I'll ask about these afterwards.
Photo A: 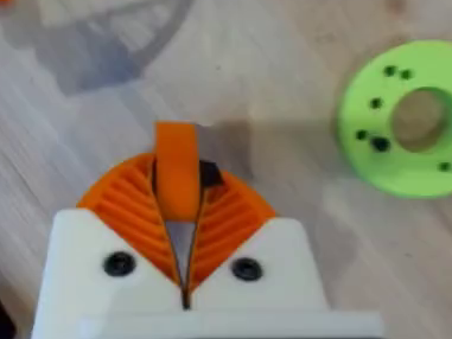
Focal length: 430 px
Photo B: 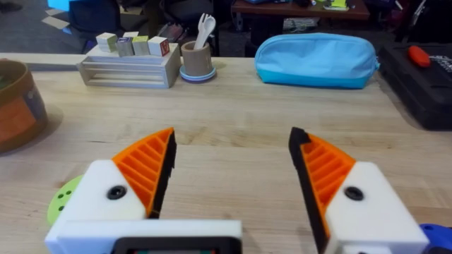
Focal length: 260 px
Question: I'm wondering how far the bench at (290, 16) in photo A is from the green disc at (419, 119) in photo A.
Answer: 10 cm

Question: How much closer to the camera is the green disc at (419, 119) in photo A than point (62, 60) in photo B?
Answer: 37 cm

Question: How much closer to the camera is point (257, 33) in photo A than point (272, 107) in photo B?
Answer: 21 cm

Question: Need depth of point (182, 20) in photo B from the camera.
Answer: 233 cm

